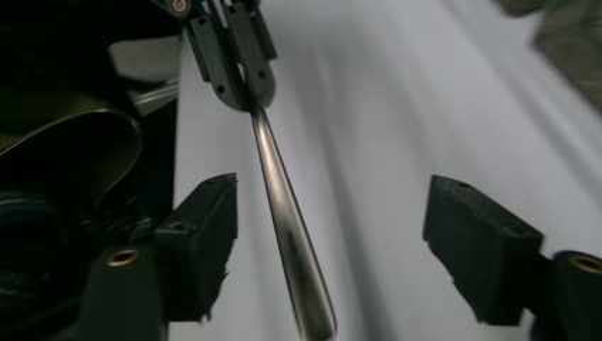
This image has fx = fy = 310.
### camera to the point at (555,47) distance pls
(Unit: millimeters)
188mm or so.

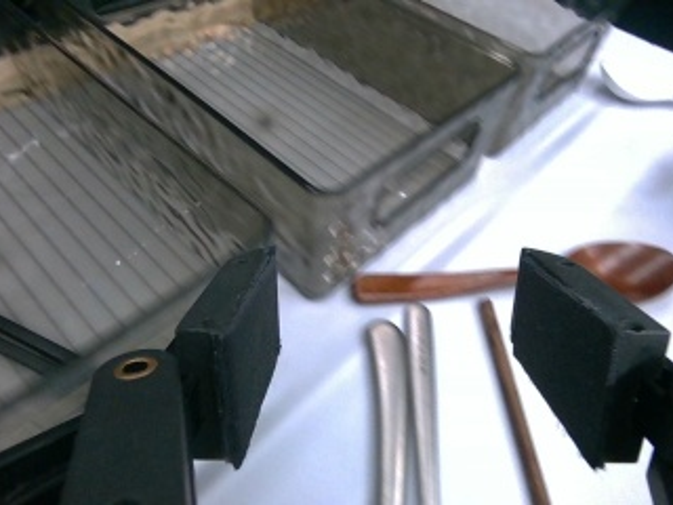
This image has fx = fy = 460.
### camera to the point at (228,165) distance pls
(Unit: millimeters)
211mm or so.

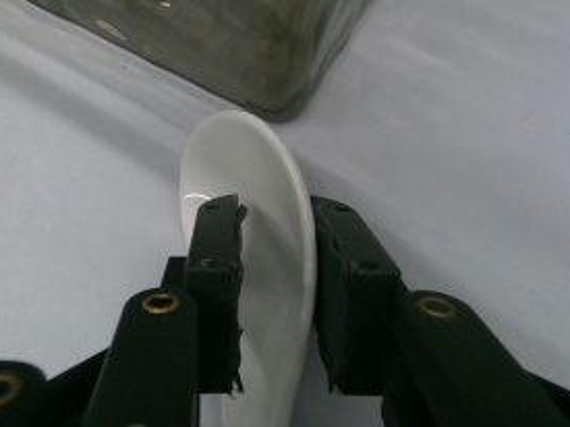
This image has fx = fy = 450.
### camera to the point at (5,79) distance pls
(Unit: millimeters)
126mm or so.

